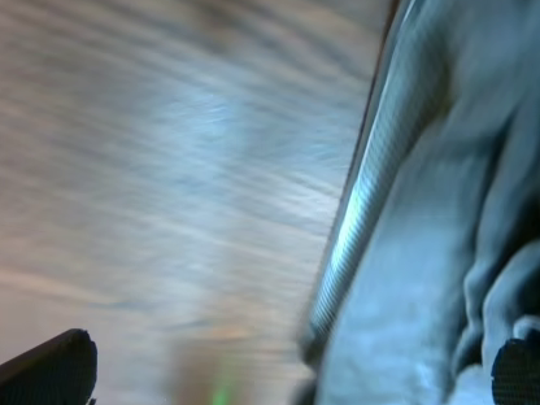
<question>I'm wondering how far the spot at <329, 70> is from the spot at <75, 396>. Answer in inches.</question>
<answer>3.9 inches</answer>
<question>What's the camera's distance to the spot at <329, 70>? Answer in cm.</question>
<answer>11.5 centimetres</answer>
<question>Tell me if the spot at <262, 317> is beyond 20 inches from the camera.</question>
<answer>No</answer>
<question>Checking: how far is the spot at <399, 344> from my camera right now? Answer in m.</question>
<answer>0.206 metres</answer>
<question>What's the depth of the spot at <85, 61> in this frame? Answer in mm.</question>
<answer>122 millimetres</answer>
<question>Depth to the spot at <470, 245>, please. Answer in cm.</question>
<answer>15.2 centimetres</answer>
